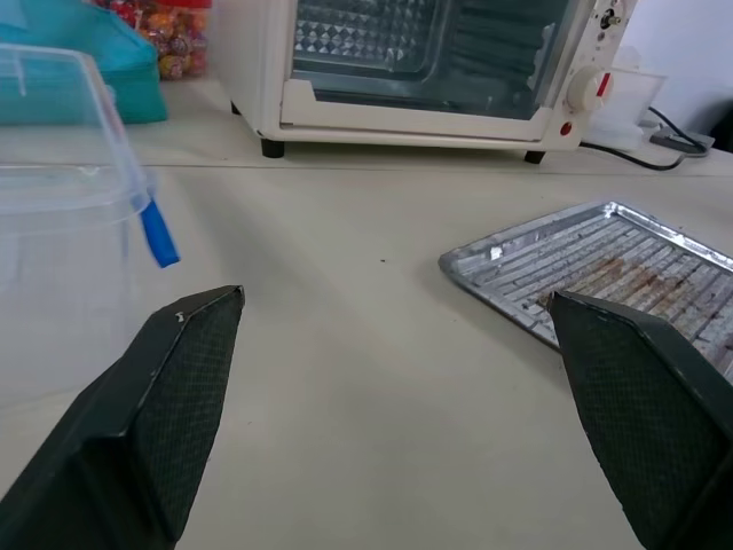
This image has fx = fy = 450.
Query: From this vantage point, how far off is the point at (289, 274)?
A) 0.119 metres
B) 0.239 metres
C) 0.059 metres
Result: B)
Query: How far are the point at (612, 186) and the point at (245, 194) from each other?
A) 0.783 metres
B) 0.548 metres
C) 0.384 metres
Result: C)
Query: Is it the point at (225, 330) or the point at (692, 501) that's closer to the camera?
A) the point at (225, 330)
B) the point at (692, 501)
Result: B)
Query: From the camera, how far is the point at (129, 495)?
A) 0.090 metres
B) 0.060 metres
Result: B)
Query: Does the point at (633, 259) or the point at (612, 186) sit farther from the camera?
A) the point at (612, 186)
B) the point at (633, 259)
Result: A)
Query: Checking: how far is the point at (245, 194) from my camera right now?
A) 0.451 metres
B) 0.315 metres
Result: B)
Query: how far apart the point at (692, 501) and the point at (129, 495)
A) 0.076 metres
B) 0.035 metres
Result: A)
